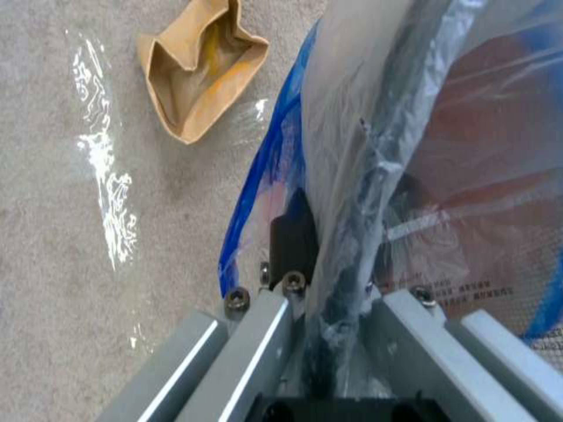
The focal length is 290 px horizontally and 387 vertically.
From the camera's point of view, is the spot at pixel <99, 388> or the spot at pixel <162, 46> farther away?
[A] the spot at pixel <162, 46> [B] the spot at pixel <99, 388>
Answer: B
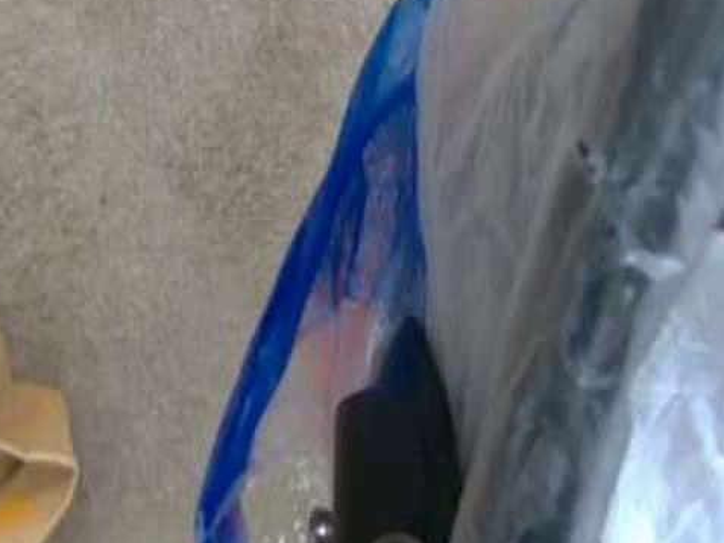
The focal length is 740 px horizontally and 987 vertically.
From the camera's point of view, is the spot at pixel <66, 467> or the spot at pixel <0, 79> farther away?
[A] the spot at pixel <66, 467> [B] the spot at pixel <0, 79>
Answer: B
